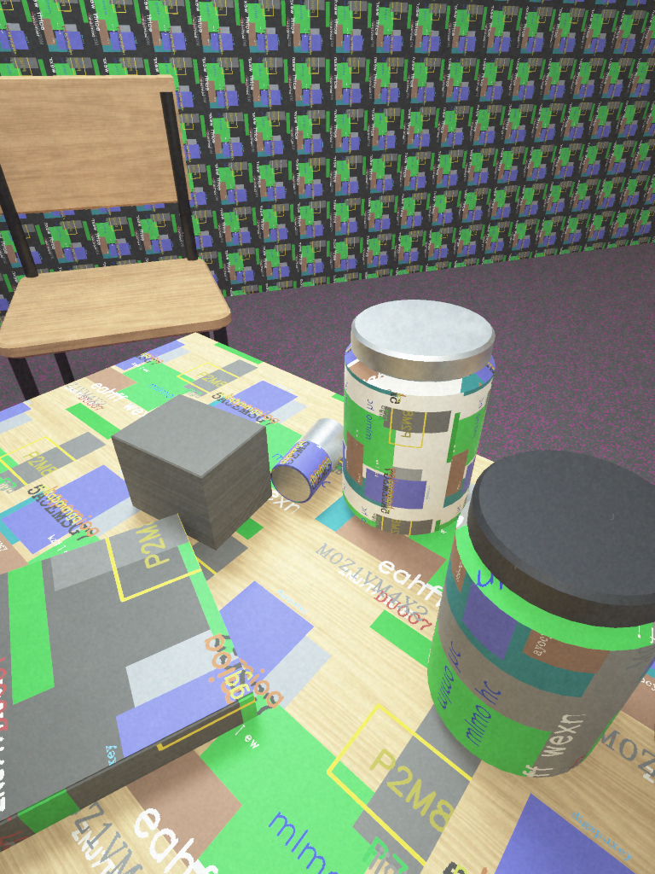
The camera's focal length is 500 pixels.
- Which is the closer of the two, the box at (195, 467) or the battery at (309, 461)? Tell me briefly.
- The box, by the look of it.
- Let me know the depth of the jar at (545, 609). I need it in cm. Tell me briefly.
- Roughly 15.6 cm.
- So which is further, the spot at (219, 675) or the spot at (176, 462)? Tell me briefly.
- Looks like the spot at (176, 462).
- I'd like the distance from the camera to the spot at (155, 696). I need it in cm. Tell me briefly.
- Estimated at 22.3 cm.
- Which of these is closer to the viewer: the spot at (641, 12) or the spot at (202, 381)? Answer in a sentence.
- I'd say the spot at (202, 381).
